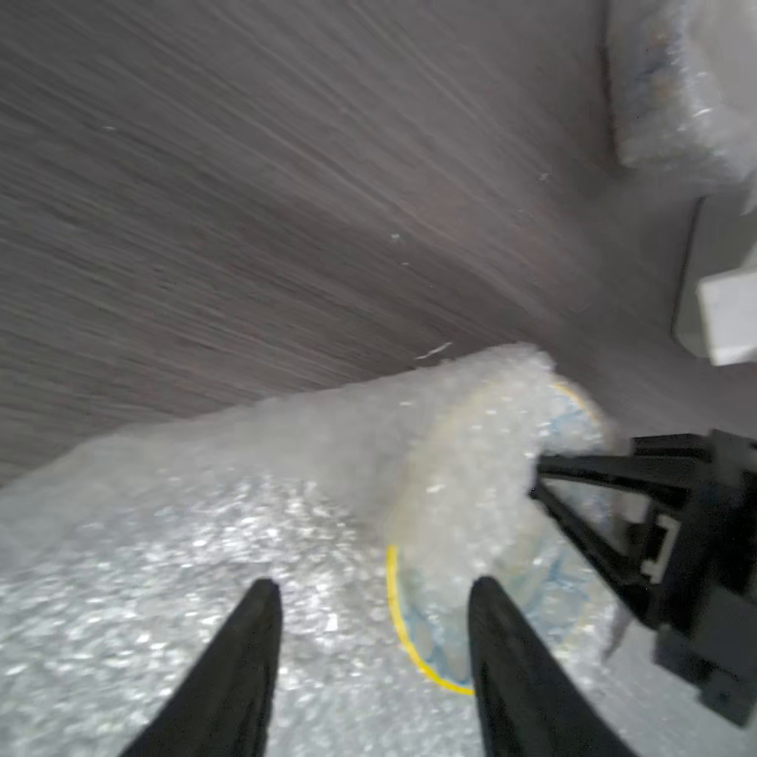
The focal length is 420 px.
Prompt: Is the bubble wrap at (25, 639) at a distance of less than 200 millimetres from the tips of the gripper fingers?
Response: Yes

